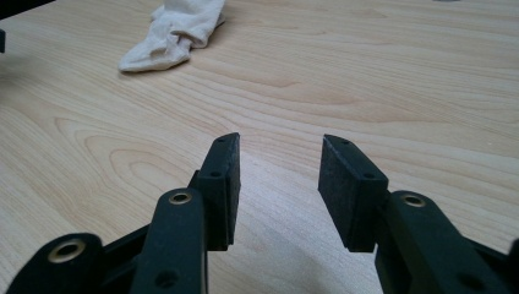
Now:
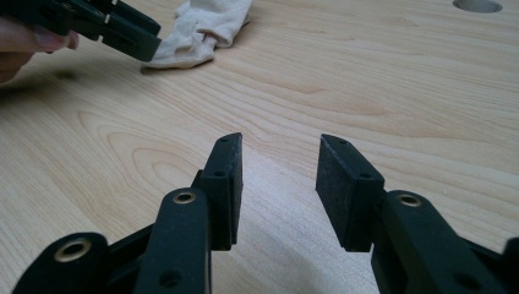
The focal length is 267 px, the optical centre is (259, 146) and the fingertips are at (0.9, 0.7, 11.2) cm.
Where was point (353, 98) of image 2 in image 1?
[324, 89]
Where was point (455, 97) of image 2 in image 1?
[421, 82]
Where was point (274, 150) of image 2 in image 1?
[247, 142]
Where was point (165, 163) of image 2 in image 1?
[142, 162]
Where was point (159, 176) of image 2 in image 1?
[137, 175]
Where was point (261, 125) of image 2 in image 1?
[235, 120]
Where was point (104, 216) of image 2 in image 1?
[82, 216]
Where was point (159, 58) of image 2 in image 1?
[135, 61]
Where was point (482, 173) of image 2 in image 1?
[445, 151]
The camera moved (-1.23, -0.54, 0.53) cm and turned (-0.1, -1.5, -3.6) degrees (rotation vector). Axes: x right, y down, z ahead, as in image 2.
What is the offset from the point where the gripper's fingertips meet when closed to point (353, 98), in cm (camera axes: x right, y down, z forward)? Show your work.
Match in image 1: (324, 89)
Lens distortion: small
Without the rotation = (324, 89) rotated by (0.1, 1.5, 3.6) degrees = (335, 93)
Parallax in x = 335 - 353 = -18 px
Pixels from centre = 335 - 259 = 76 px
Depth = (focal length * move right - pixels from centre * move ahead) / parallax = (267 * (-1.23) - 76 * 0.53) / (-18) = (-328.41 - 40.28) / (-18) = -368.69 / (-18) = 20.5 cm
Right of the camera = (x - centre x) * depth / focal length = (353 - 259) * 20.5 / 267 = 7.2 cm
Down from the camera = (y - centre y) * depth / focal length = (98 - 146) * 20.5 / 267 = -3.7 cm
Offset = (right, down, depth) - fingertips = (7.2, -3.7, 20.5) - (0.9, 0.7, 11.2) = (6.3, -4.4, 9.3) cm
Would closing now pinch that exact spot? no
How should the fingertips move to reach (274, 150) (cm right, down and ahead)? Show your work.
Match in image 1: (247, 142)
Lens distortion: small
Without the rotation = (247, 142) rotated by (0.1, 1.5, 3.6) degrees = (254, 141)
Parallax in x = 254 - 274 = -20 px
Pixels from centre = 254 - 259 = -5 px
Depth = (focal length * move right - pixels from centre * move ahead) / parallax = (267 * (-1.23) - (-5) * 0.53) / (-20) = (-328.41 - (-2.65)) / (-20) = -325.76 / (-20) = 16.3 cm
Right of the camera = (x - centre x) * depth / focal length = (274 - 259) * 16.3 / 267 = 0.9 cm
Down from the camera = (y - centre y) * depth / focal length = (150 - 146) * 16.3 / 267 = 0.2 cm
Offset = (right, down, depth) - fingertips = (0.9, 0.2, 16.3) - (0.9, 0.7, 11.2) = (0.0, -0.5, 5.1) cm
Would closing now pinch that exact spot? no
